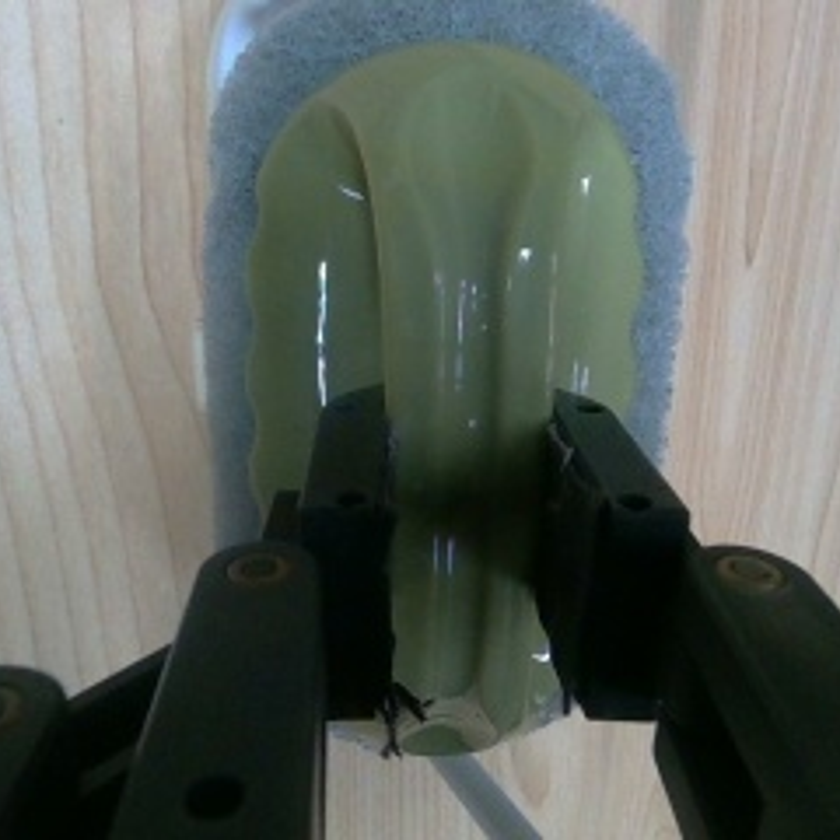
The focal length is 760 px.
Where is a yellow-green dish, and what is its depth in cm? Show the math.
Pixel: (449, 257)
Edges: (446, 47), (446, 750)
Size in the image = 750 - 47 = 703 px
Actual size ~ 9.3 cm
Depth = focal length * actual size / size in the image = 760 * 9.3 / 703 = 10.1 cm
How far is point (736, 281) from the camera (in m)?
0.213
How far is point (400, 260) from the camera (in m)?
0.093
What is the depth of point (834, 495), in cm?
25.8
